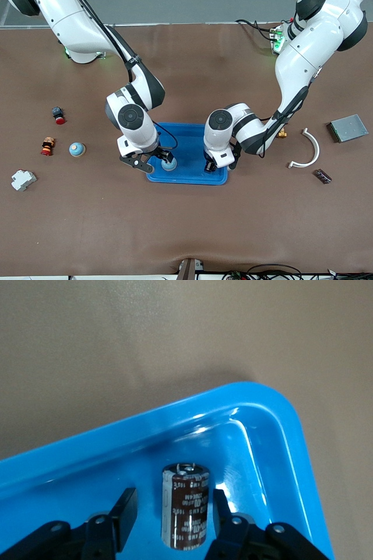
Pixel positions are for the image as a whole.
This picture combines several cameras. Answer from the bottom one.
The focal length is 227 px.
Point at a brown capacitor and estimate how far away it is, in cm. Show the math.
Location: (187, 505)
Endpoints: (162, 506), (206, 507)
Apparent span = √((206 − 162)² + (507 − 506)²) = 44 px
True span ≈ 2.7 cm
Depth = focal length × true span / apparent span = 227 × 2.7 / 44 = 13.9 cm
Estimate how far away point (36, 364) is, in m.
0.141
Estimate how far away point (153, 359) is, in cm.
14.9
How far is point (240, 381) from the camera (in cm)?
15.8
